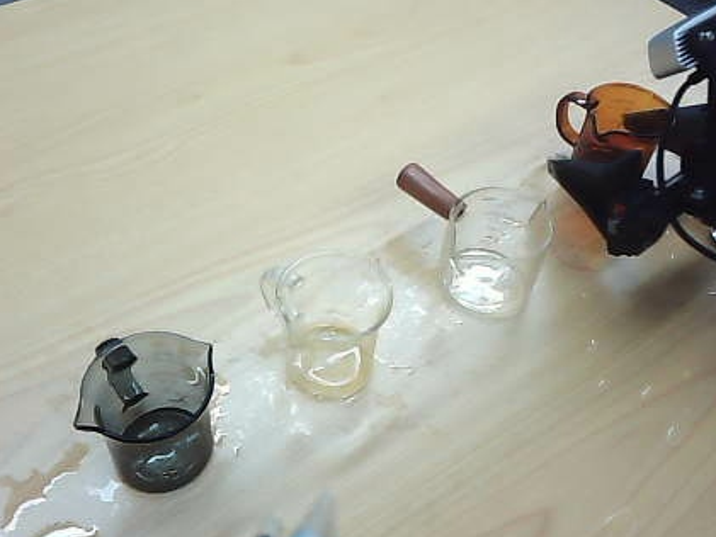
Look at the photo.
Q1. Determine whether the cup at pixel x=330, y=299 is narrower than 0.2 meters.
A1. yes

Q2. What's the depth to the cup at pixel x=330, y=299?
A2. 0.466 meters

